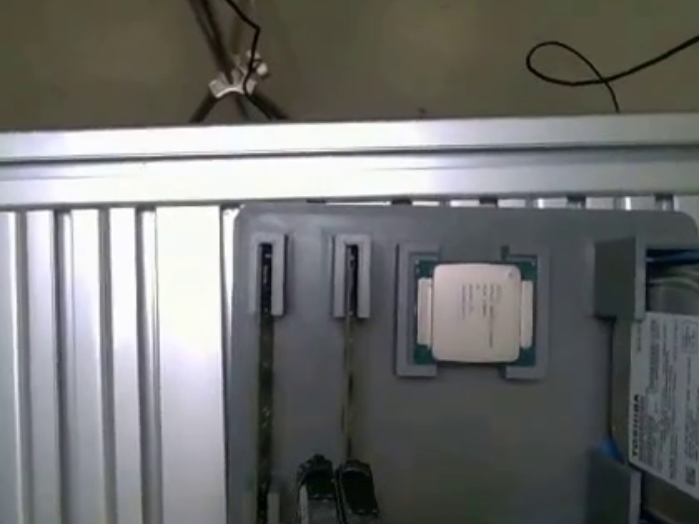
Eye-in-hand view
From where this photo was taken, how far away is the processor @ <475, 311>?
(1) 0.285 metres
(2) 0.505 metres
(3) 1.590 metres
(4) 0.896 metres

1

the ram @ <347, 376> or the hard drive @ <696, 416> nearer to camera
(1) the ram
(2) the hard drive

2

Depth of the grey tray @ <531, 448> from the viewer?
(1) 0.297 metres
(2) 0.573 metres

1

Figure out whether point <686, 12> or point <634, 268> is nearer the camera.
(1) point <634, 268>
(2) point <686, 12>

1

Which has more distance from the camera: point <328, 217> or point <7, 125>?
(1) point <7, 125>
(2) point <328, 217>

1

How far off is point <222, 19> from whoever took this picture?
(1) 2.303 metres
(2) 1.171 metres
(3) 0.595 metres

3

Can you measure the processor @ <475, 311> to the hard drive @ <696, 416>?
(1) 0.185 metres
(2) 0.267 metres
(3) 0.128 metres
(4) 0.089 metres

4

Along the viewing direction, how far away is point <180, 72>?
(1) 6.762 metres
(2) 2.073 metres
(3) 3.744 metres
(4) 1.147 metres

4

